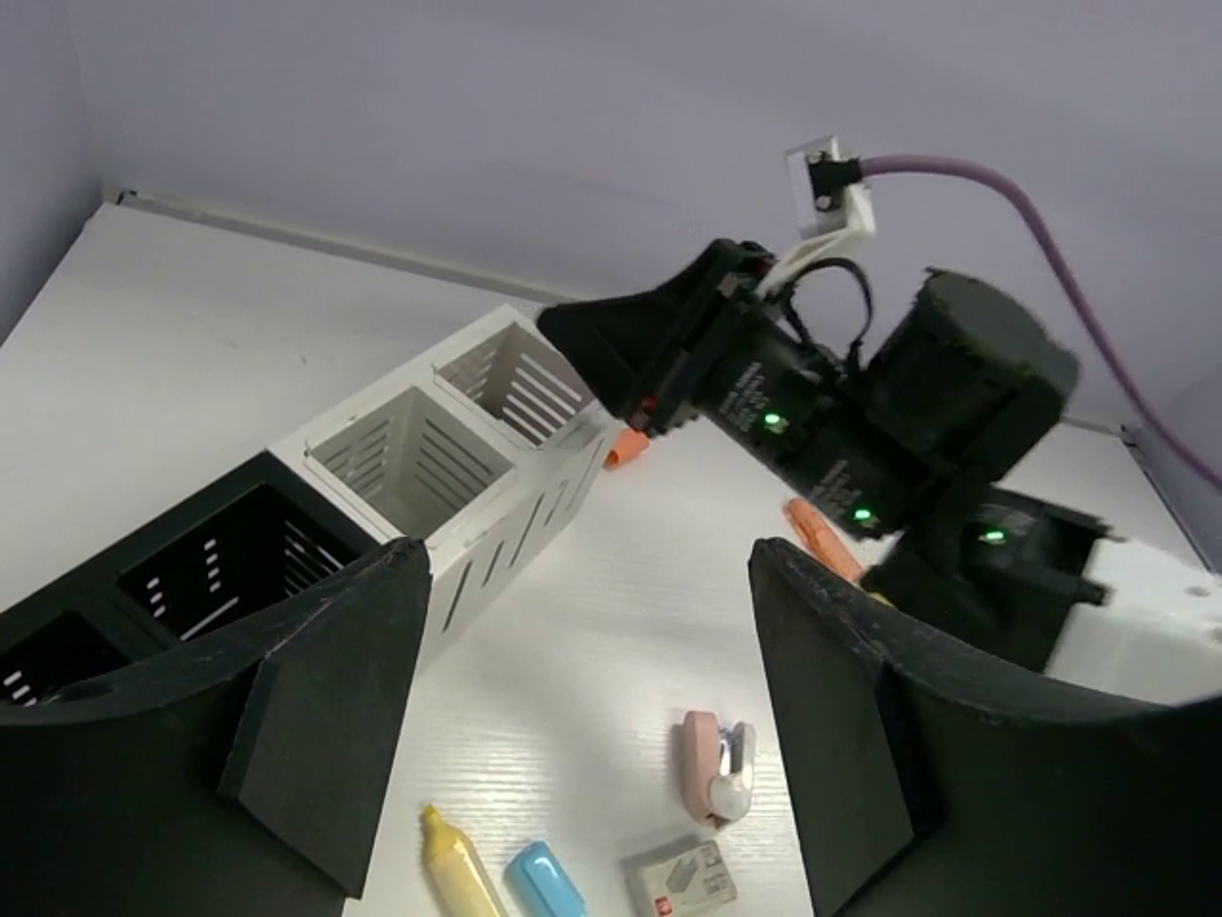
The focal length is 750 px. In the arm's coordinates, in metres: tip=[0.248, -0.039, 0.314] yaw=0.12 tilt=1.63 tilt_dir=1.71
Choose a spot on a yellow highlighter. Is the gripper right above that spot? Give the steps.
Yellow highlighter: at (461, 870)
Going straight down, the gripper lands at: (410, 905)
Offset right in the picture ≈ 0.021 m
Offset up in the picture ≈ 0.015 m
Picture right, in the arm's axes = (cos(yaw), sin(yaw)) = (cos(0.12), sin(0.12)) = (0.993, 0.120)
Picture up, in the arm's axes = (-sin(yaw), cos(yaw)) = (-0.120, 0.993)
Move = offset right × picture right + offset up × picture up = 0.021 × (0.993, 0.120) + 0.015 × (-0.120, 0.993) = (0.019, 0.017) m
New position = tip + move = (0.248, -0.039) + (0.019, 0.017) = (0.267, -0.022) m
Distance to move = √(0.019² + 0.017²) = 0.025 m
Lined up (within 0.02 m)? 0.025 ≥ 0.02, so no
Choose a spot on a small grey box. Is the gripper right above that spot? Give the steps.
Small grey box: at (688, 881)
Going straight down, the gripper lands at: (410, 905)
Offset right in the picture ≈ 0.144 m
Offset up in the picture ≈ 0.019 m
Picture right, in the arm's axes = (cos(yaw), sin(yaw)) = (cos(0.12), sin(0.12)) = (0.993, 0.120)
Picture up, in the arm's axes = (-sin(yaw), cos(yaw)) = (-0.120, 0.993)
Move = offset right × picture right + offset up × picture up = 0.144 × (0.993, 0.120) + 0.019 × (-0.120, 0.993) = (0.141, 0.036) m
New position = tip + move = (0.248, -0.039) + (0.141, 0.036) = (0.389, -0.003) m
Distance to move = √(0.141² + 0.036²) = 0.146 m
Lined up (within 0.02 m)? 0.146 ≥ 0.02, so no
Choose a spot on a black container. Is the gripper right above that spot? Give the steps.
Black container: at (212, 575)
Going straight down, the gripper lands at: (410, 905)
Offset right in the picture ≈ -0.123 m
Offset up in the picture ≈ 0.114 m
Picture right, in the arm's axes = (cos(yaw), sin(yaw)) = (cos(0.12), sin(0.12)) = (0.993, 0.120)
Picture up, in the arm's axes = (-sin(yaw), cos(yaw)) = (-0.120, 0.993)
Move = offset right × picture right + offset up × picture up = -0.123 × (0.993, 0.120) + 0.114 × (-0.120, 0.993) = (-0.136, 0.098) m
New position = tip + move = (0.248, -0.039) + (-0.136, 0.098) = (0.112, 0.059) m
Distance to move = √((-0.136)² + 0.098²) = 0.168 m
Lined up (within 0.02 m)? 0.168 ≥ 0.02, so no
